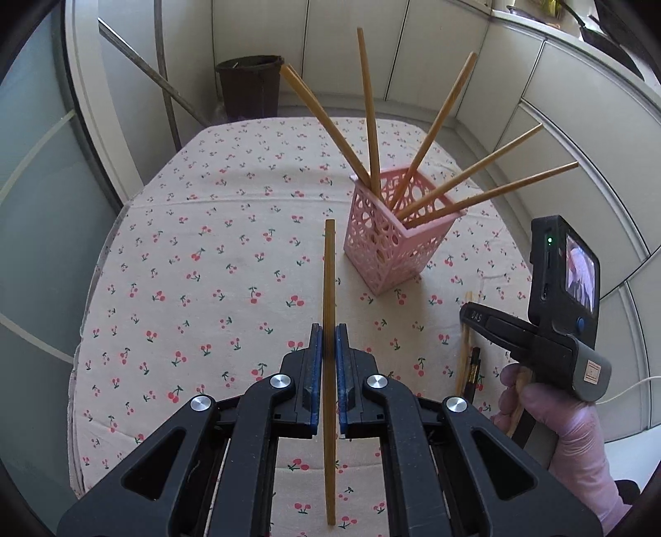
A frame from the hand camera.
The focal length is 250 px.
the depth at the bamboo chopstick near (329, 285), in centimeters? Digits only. 13.7
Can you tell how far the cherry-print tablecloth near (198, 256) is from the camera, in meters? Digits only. 0.263
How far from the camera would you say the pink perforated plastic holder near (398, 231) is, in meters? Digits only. 0.182
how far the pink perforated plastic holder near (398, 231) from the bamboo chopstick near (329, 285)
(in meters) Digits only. 0.077
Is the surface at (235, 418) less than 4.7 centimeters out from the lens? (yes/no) no
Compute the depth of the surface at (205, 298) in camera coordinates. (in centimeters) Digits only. 23.8
